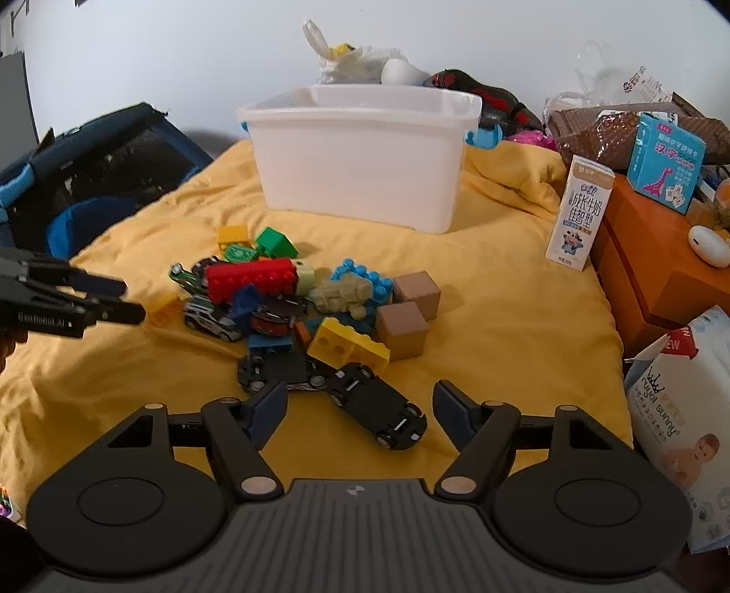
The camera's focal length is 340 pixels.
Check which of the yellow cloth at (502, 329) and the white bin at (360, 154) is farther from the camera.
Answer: The white bin, I'd say.
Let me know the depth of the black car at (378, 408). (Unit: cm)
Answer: Around 19.1 cm.
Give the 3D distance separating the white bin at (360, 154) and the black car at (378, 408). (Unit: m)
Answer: That's roughly 0.253 m.
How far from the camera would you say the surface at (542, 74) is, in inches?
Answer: Roughly 20.8 in from the viewpoint.
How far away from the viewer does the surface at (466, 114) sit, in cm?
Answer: It's about 37.9 cm away.
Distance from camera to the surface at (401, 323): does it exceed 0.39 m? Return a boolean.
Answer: false
